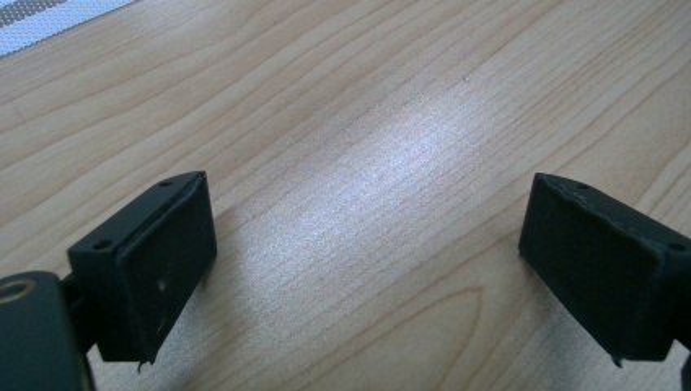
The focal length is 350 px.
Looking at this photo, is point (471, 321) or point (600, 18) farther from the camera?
point (600, 18)

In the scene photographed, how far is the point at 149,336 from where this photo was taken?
6.6cm

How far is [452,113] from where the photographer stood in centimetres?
12.2

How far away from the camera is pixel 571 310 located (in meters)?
0.076

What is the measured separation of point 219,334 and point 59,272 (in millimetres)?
49

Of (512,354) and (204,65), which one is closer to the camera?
(512,354)

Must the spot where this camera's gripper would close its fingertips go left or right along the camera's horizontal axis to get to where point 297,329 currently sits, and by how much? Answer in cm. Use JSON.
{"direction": "left", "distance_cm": 2.3}

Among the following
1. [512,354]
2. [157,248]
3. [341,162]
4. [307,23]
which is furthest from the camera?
[307,23]

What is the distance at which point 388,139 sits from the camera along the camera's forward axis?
0.117 meters

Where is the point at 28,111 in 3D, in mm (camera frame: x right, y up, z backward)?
(-106, 28, -118)

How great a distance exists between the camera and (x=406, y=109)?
12.2 centimetres

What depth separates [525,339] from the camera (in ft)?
0.307

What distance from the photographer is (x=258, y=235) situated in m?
0.103

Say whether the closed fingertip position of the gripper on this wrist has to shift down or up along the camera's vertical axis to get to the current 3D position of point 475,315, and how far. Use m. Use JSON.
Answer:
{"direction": "down", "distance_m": 0.026}

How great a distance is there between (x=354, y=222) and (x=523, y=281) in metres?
0.051

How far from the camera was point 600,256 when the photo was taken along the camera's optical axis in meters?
0.068

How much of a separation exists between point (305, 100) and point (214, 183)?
4.2cm

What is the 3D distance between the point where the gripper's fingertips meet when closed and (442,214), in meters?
0.020

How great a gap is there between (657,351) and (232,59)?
141 mm

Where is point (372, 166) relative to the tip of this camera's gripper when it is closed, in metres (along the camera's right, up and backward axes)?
(-0.002, 0.016, -0.001)

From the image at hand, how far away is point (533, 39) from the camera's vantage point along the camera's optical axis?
0.137 m

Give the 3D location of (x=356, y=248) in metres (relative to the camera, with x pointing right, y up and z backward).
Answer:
(0.004, -0.016, -0.102)

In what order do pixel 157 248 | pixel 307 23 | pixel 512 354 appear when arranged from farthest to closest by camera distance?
pixel 307 23, pixel 512 354, pixel 157 248

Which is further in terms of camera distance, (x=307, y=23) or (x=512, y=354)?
(x=307, y=23)

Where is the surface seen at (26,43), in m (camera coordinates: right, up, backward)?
(-0.117, 0.056, -0.129)

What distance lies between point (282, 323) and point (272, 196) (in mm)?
37

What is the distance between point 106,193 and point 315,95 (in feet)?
0.240
